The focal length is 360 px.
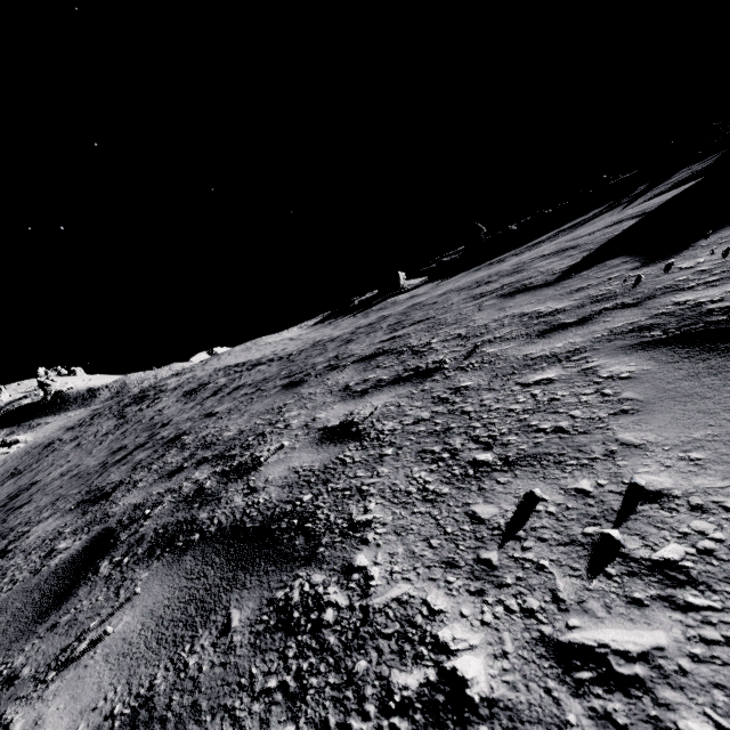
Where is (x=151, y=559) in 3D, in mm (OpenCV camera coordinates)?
(-1204, 1095, 2055)

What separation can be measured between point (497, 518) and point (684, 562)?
482 mm

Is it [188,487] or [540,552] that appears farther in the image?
[188,487]

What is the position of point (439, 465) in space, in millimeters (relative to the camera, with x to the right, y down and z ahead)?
(347, 469, 1697)

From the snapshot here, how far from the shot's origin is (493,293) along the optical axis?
22.1ft

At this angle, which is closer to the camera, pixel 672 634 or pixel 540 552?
pixel 672 634

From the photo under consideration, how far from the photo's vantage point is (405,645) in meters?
0.92

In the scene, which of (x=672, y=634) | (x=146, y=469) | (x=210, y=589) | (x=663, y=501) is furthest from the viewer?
(x=146, y=469)

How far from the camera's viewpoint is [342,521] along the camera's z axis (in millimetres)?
1588

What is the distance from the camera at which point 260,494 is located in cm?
228

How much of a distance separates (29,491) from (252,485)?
11866mm

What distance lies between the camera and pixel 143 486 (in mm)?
3994

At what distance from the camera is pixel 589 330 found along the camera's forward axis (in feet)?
8.68

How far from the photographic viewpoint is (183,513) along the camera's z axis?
2.54 m

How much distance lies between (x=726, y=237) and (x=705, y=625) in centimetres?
432

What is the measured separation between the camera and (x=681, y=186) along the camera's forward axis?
42.0 feet

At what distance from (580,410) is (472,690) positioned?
4.11 ft

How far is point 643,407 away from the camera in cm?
146

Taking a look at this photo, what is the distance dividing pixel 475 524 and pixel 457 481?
0.93ft

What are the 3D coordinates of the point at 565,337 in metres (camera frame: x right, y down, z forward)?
(1.49, -0.21, 2.72)

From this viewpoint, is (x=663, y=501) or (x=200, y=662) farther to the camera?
(x=200, y=662)

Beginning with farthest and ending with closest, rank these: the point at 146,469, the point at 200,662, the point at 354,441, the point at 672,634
1. the point at 146,469
2. the point at 354,441
3. the point at 200,662
4. the point at 672,634

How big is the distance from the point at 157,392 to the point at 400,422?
26.2 meters
